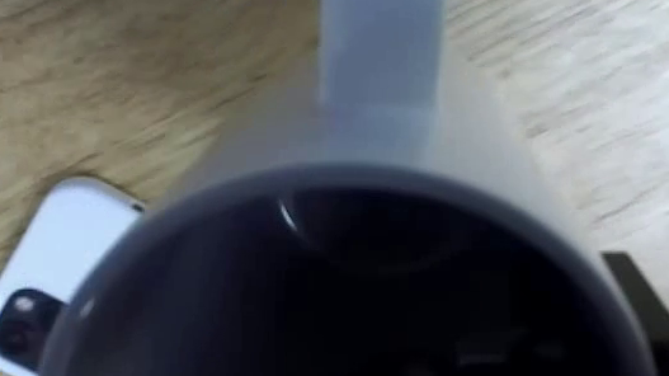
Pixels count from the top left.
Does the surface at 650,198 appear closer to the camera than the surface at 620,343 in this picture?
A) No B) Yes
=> A
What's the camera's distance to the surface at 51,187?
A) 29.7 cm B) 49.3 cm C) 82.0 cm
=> A
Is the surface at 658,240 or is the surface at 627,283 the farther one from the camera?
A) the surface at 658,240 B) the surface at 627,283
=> A
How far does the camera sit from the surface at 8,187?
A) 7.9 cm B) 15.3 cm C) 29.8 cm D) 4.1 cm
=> C
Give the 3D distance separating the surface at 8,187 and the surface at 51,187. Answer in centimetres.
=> 1.3 cm
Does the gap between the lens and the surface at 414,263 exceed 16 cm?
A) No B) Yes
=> B
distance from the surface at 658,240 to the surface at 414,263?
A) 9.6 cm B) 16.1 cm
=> A
